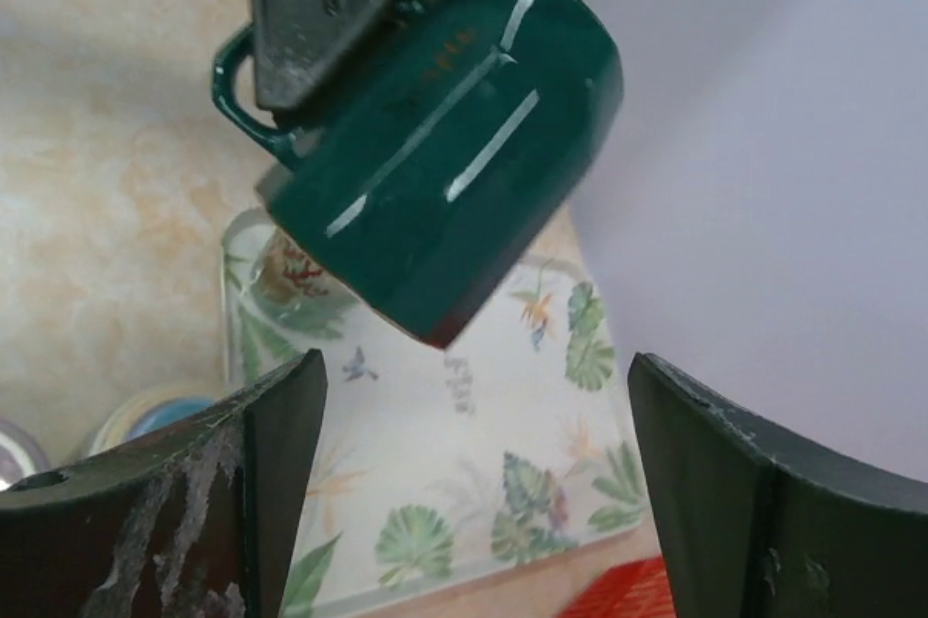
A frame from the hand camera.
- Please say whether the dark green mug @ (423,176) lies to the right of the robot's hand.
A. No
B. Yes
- A
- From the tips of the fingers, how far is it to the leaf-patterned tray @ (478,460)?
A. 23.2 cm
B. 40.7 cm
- B
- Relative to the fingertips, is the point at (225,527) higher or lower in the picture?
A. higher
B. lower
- B
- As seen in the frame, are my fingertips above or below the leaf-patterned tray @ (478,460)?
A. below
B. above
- B
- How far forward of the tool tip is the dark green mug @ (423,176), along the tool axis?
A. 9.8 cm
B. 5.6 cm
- B
